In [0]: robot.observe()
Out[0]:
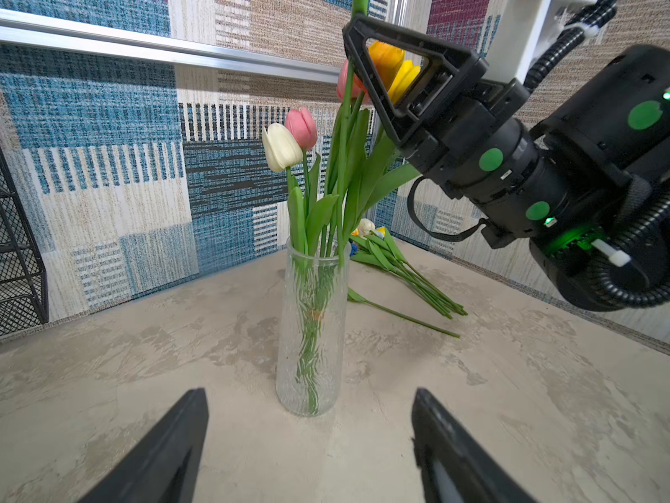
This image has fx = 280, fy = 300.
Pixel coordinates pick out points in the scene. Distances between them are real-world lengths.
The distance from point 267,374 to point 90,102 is 18 inches.
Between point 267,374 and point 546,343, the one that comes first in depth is point 267,374.
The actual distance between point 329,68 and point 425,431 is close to 26 inches.
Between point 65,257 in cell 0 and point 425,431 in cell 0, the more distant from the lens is point 65,257 in cell 0.
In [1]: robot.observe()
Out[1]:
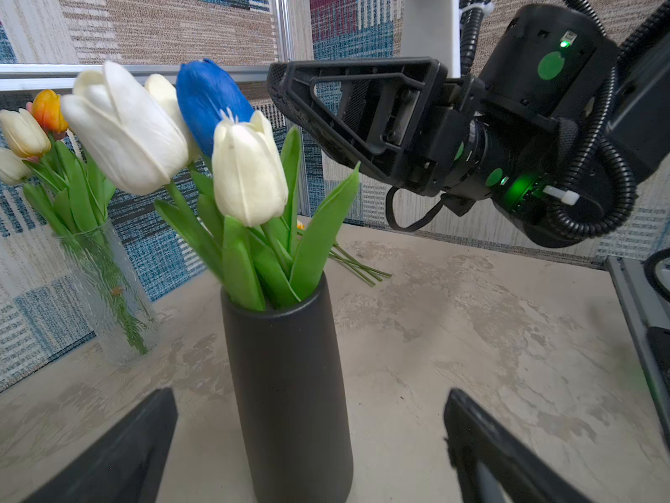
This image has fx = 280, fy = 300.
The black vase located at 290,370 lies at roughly 7 inches from the camera.
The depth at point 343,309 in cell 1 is 20 inches.
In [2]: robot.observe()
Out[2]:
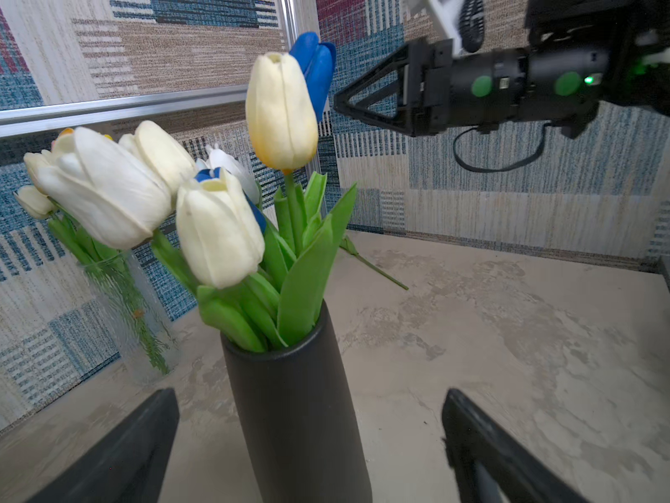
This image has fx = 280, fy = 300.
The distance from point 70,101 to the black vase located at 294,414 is 22 inches.
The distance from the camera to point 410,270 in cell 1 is 23 inches.
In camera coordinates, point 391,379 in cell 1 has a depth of 15 inches.
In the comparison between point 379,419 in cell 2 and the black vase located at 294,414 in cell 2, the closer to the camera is the black vase located at 294,414 in cell 2.
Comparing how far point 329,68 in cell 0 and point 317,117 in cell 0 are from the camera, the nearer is point 329,68 in cell 0.
